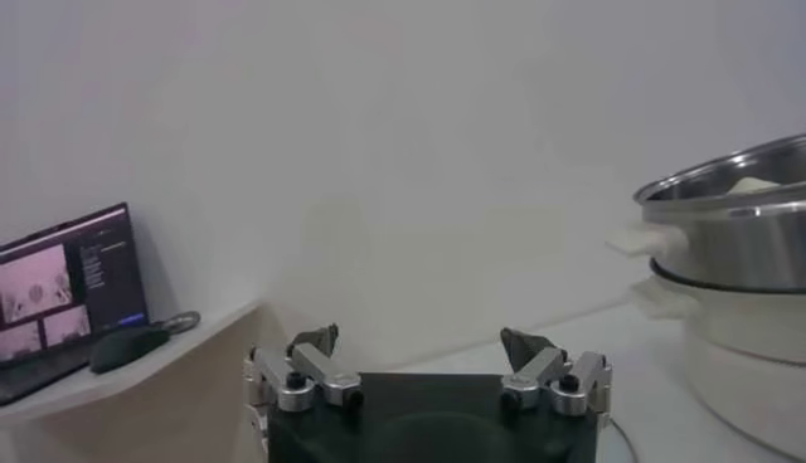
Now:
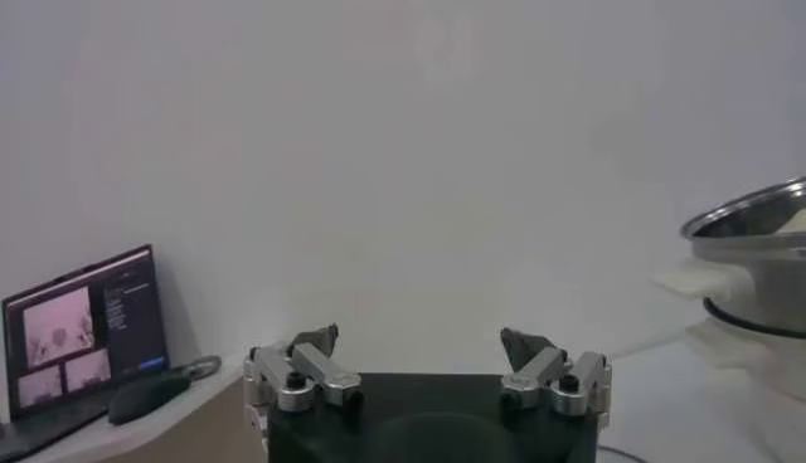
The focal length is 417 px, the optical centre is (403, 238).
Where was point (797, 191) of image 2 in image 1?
[741, 163]
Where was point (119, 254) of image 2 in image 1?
[94, 212]
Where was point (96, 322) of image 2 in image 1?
[73, 279]
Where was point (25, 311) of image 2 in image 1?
[1, 267]
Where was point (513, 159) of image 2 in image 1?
[487, 125]
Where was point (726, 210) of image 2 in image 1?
[676, 179]
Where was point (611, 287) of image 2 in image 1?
[575, 251]
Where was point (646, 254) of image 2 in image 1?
[610, 221]
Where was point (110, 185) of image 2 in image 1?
[82, 141]
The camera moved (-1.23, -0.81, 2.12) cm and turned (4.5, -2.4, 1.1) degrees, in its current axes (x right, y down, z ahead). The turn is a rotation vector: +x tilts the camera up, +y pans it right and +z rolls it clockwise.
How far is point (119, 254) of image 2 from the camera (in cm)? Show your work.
In image 1: (94, 212)
Lens distortion: small
Corrected for the turn = (94, 212) rotated by (-4.5, 2.4, -1.1) degrees = (120, 251)
Shift in y = 251 − 254 = -3 px, too small to triangulate
Estimated depth ≈ 81.7 cm
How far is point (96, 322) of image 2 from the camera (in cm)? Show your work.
In image 1: (73, 279)
Lens distortion: small
Corrected for the turn = (73, 279) rotated by (-4.5, 2.4, -1.1) degrees = (98, 317)
Shift in y = 317 − 322 = -5 px, too small to triangulate
Estimated depth ≈ 80.5 cm
